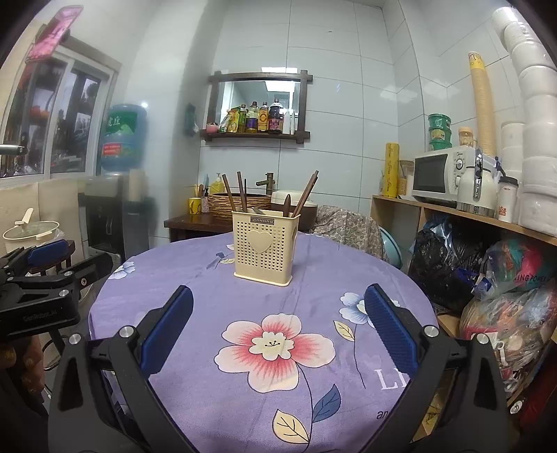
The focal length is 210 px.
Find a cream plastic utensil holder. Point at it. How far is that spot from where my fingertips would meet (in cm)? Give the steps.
Where the fingertips would meet: at (280, 284), depth: about 12.9 cm
Cream plastic utensil holder: at (264, 239), depth: about 44.9 cm
Ahead = object depth - fingertip depth = 44.9 - 12.9 = 32.0 cm
Right of the fingertips: about -3.2 cm
Down from the fingertips: about -0.6 cm
Total distance = sqrt(ahead^2 + right^2 + down^2) = sqrt(32.0^2 + (-3.2)^2 + (-0.6)^2) = 32.2 cm
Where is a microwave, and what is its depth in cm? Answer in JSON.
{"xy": [438, 172], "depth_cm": 78.9}
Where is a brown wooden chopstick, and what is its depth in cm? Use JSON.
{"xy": [310, 187], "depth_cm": 48.6}
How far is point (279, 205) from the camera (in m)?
1.014
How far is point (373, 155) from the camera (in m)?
1.392
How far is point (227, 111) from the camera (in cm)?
139.6
